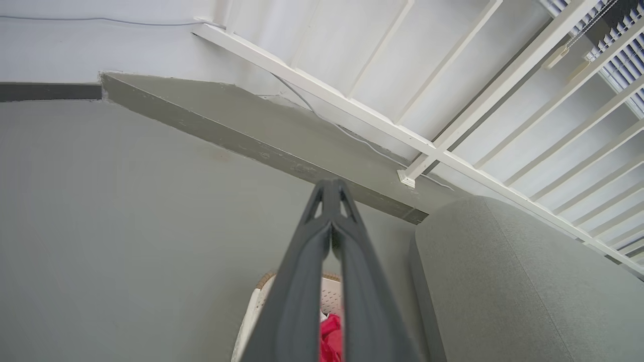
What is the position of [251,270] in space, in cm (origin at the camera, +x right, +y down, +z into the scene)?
(-14.5, 20.3, 51.2)

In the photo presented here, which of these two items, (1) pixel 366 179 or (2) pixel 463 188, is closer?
(1) pixel 366 179

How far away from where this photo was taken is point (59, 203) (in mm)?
415

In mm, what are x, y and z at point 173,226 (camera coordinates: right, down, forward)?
(-299, 108, 492)

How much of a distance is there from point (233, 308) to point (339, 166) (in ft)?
1.645

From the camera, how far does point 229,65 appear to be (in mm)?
775

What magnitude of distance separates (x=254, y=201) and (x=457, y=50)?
2.205ft

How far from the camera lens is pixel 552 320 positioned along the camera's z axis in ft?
1.239

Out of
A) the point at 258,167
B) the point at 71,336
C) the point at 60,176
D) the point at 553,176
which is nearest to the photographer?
the point at 71,336

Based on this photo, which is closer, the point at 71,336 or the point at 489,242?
the point at 71,336

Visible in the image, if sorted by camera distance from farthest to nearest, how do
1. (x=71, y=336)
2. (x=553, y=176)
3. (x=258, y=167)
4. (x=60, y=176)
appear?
(x=553, y=176) → (x=258, y=167) → (x=60, y=176) → (x=71, y=336)

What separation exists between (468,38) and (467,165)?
455 mm

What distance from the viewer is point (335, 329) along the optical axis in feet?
1.434

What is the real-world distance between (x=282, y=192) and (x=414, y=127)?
697 millimetres

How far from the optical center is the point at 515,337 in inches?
15.39

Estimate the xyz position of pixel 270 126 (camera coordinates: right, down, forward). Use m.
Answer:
(-0.160, -0.148, 0.771)

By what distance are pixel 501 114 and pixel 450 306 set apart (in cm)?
81.8

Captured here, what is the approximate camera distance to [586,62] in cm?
71.0

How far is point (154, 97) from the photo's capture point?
616mm

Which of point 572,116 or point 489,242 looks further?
point 572,116

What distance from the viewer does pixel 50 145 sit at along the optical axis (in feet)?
1.543

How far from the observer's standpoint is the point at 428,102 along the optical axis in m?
1.006

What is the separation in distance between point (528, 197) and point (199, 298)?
1.281 m
